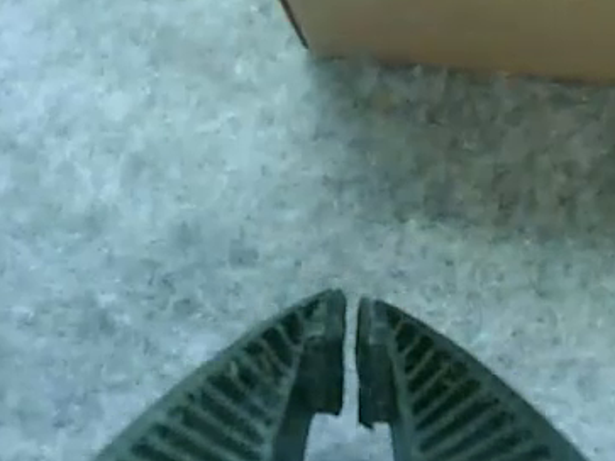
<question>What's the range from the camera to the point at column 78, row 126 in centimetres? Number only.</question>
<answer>15.6</answer>
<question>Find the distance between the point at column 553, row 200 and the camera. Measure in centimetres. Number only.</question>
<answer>14.0</answer>
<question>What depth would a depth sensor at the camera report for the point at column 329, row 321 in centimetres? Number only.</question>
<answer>12.0</answer>
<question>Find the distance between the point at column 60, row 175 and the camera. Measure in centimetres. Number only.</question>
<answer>15.5</answer>
